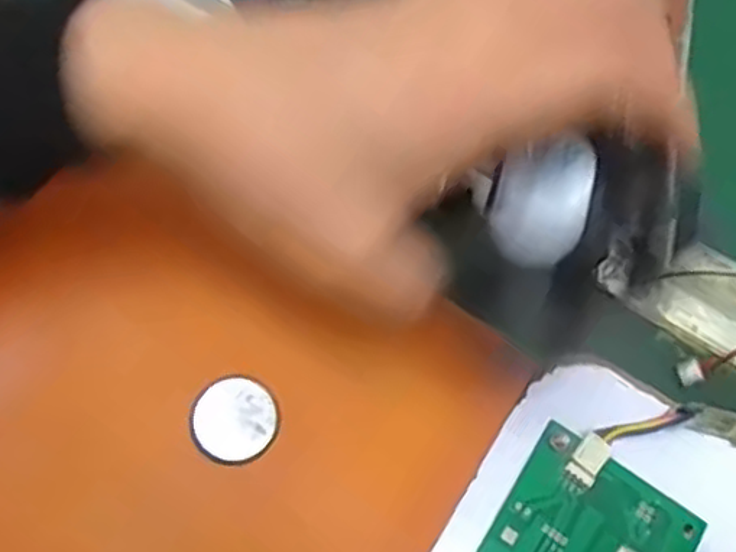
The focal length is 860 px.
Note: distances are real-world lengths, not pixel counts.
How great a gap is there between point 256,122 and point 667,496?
0.666 ft

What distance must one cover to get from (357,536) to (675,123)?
0.576 ft

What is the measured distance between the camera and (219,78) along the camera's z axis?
0.228 m

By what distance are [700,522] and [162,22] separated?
24.9 centimetres

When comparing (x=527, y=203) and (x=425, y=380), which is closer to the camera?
(x=527, y=203)

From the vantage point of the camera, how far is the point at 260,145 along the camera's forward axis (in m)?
0.223

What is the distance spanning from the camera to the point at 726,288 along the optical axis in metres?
0.360

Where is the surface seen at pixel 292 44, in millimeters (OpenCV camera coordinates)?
(-21, -65, 235)

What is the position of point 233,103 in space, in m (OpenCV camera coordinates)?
(-0.036, -0.046, 0.225)

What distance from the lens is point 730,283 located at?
36.1cm

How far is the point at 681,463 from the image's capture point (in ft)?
1.041

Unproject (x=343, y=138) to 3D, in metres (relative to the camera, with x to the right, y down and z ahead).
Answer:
(-0.006, -0.037, 0.221)

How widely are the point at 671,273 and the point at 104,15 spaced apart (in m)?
0.242

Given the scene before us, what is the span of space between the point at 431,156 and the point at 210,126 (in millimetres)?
59

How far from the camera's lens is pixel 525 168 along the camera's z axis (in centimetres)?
25.9

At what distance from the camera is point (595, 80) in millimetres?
220

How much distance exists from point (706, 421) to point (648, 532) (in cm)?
4.6

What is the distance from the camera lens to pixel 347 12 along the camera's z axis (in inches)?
9.64

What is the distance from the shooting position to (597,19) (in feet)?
0.713
